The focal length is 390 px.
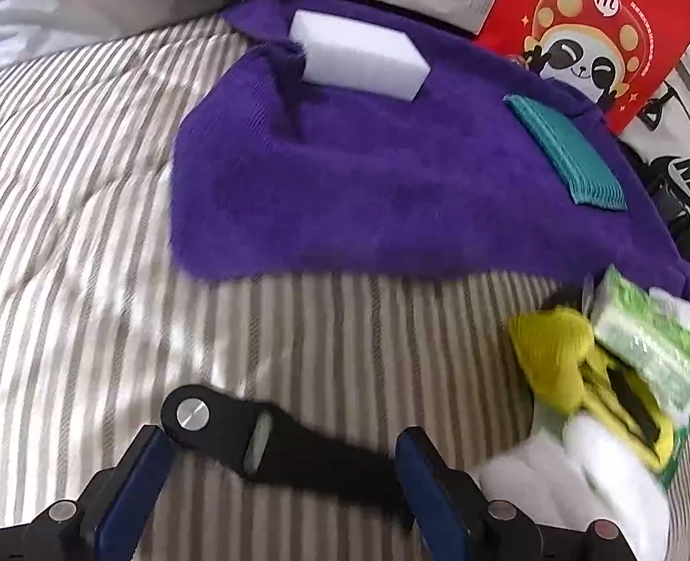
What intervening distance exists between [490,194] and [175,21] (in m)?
0.268

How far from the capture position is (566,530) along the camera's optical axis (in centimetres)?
6.7

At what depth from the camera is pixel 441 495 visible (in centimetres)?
7.9

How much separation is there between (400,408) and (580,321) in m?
0.086

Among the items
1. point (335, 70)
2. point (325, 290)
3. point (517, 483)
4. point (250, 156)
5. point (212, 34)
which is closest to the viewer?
point (517, 483)

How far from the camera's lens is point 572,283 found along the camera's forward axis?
208 millimetres

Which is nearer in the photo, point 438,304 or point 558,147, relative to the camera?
point 438,304

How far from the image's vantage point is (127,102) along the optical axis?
0.602 ft

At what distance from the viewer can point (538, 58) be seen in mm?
301

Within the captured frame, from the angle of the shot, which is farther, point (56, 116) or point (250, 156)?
point (56, 116)

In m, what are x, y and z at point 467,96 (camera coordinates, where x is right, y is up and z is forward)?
(0.103, 0.149, 0.281)

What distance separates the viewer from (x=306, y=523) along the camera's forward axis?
10.9 cm

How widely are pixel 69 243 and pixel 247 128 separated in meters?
0.087

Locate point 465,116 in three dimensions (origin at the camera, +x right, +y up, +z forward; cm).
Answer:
(9.2, 12.3, 26.3)

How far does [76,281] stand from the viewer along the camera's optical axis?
12.6 cm

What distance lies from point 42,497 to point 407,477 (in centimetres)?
11.7

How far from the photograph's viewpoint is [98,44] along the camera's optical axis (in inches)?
8.27

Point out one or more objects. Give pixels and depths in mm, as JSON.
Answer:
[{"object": "white sponge", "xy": [357, 55], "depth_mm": 208}, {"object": "teal cloth", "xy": [570, 160], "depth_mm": 261}, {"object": "purple towel", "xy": [386, 187], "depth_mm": 146}, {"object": "black strap", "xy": [283, 450], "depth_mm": 117}]
